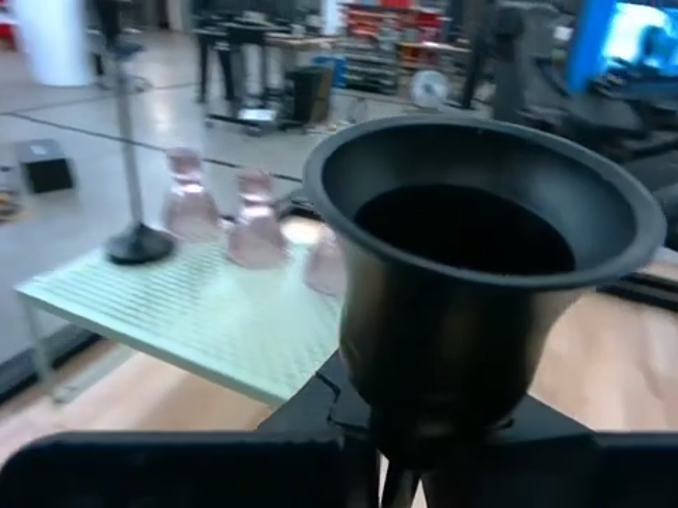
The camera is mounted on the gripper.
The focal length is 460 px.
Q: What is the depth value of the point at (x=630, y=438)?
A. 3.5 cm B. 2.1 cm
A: A. 3.5 cm
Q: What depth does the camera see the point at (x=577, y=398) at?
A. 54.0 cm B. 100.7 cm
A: A. 54.0 cm
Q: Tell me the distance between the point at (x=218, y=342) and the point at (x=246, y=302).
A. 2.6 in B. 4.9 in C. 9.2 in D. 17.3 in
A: A. 2.6 in
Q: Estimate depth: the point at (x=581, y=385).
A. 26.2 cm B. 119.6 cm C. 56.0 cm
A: C. 56.0 cm
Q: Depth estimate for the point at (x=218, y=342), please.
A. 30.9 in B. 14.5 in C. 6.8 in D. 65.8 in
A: B. 14.5 in
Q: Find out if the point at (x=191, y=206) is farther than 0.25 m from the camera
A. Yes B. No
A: A. Yes
